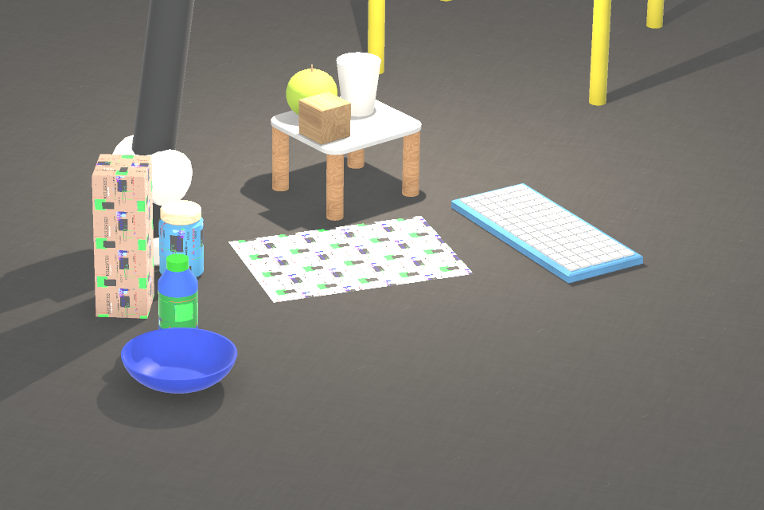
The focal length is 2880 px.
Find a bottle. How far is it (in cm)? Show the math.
Pixel: (177, 294)
Edge pixels: (178, 253), (178, 327)
Size in the image = 327 - 253 = 74 px
Physical size ≈ 9.8 cm
Distance = focal length × physical size / size in the image = 2880 × 9.8 / 74 = 381.4 cm
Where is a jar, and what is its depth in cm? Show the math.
Pixel: (181, 233)
Edge pixels: (159, 239), (203, 239)
Size in the image = 203 - 159 = 44 px
Physical size ≈ 6.1 cm
Distance = focal length × physical size / size in the image = 2880 × 6.1 / 44 = 399.3 cm
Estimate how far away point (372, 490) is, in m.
3.509
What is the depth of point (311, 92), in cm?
424.8
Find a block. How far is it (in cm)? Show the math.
Pixel: (324, 118)
Edge pixels: (298, 118), (350, 118)
Size in the image = 350 - 298 = 52 px
Physical size ≈ 7.6 cm
Distance = focal length × physical size / size in the image = 2880 × 7.6 / 52 = 420.9 cm
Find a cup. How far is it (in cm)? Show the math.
Pixel: (359, 80)
Edge pixels: (358, 52), (358, 115)
Size in the image = 115 - 52 = 63 px
Physical size ≈ 9.8 cm
Distance = focal length × physical size / size in the image = 2880 × 9.8 / 63 = 448.0 cm
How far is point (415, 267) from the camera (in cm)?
408.9
